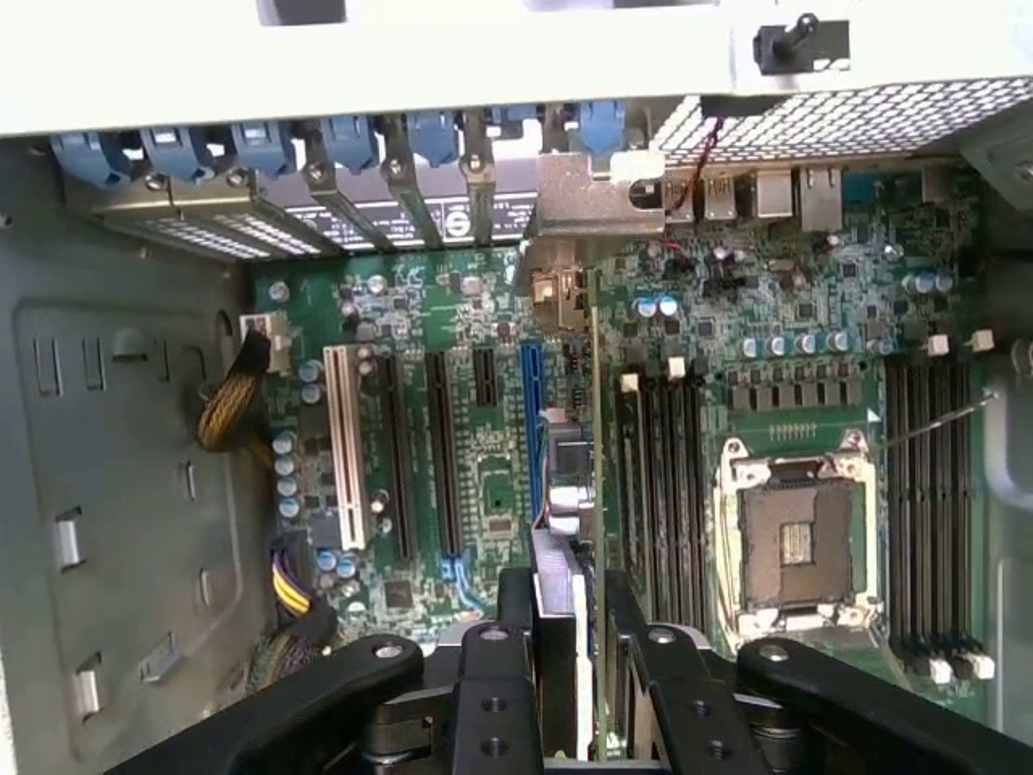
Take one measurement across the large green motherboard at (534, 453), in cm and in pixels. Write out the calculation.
True size ~ 30.8 cm
Endpoints: (289, 458), (977, 445)
Size in the image = sqrt((977 - 289)**2 + (458 - 445)**2) = 688 px
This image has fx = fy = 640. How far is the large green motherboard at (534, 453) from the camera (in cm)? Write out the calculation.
Distance = focal length * true size / size in the image = 640 * 30.8 / 688 = 28.7 cm
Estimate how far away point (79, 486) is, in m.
0.160
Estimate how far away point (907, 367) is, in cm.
28.1
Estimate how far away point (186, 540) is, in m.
0.211
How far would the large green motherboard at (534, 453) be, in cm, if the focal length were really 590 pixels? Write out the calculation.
Distance = focal length * true size / size in the image = 590 * 30.8 / 688 = 26.4 cm
